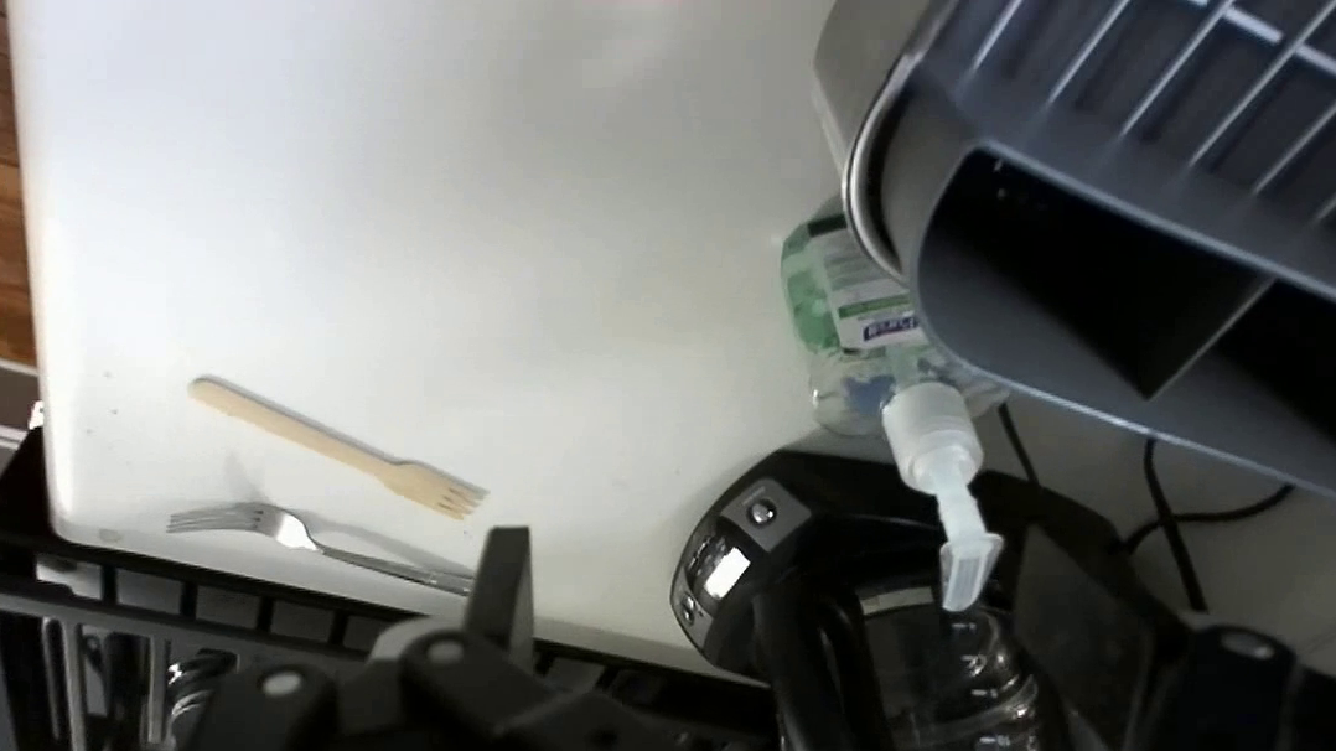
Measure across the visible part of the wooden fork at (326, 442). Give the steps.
Actual span ≈ 16.0 cm
Edge pixels: (189, 384), (474, 506)
Span in pixels = √((474 − 189)² + (506 − 384)²) = 310 px
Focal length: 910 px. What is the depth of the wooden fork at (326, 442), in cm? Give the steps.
Distance = focal length × actual span / span in pixels = 910 × 16.0 / 310 = 47.0 cm
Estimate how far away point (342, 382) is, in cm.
45.2
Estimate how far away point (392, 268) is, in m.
0.406
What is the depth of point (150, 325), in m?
0.428
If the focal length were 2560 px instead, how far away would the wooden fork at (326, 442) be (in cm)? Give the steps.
Distance = focal length × actual span / span in pixels = 2560 × 16.0 / 310 = 132.1 cm
